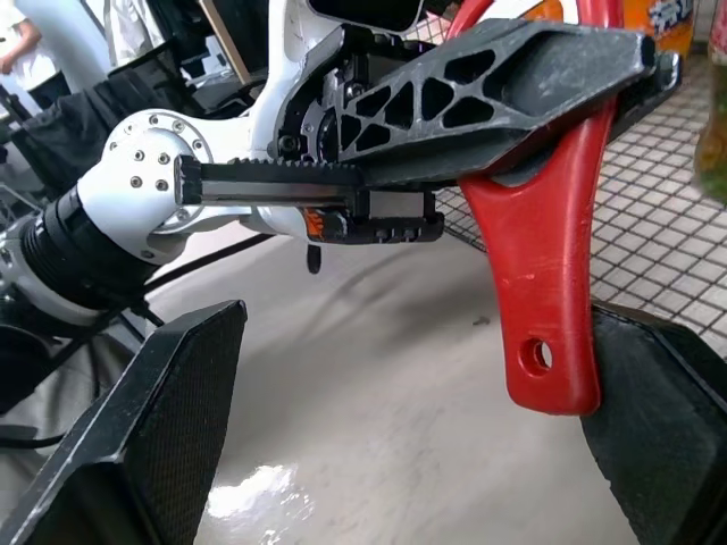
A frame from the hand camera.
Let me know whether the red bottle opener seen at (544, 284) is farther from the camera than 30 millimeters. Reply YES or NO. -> YES
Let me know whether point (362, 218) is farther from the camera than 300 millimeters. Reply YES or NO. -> NO
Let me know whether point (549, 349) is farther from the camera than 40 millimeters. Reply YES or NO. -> YES
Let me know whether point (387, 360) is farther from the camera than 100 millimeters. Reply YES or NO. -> YES
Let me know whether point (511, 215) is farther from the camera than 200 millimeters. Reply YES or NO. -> NO
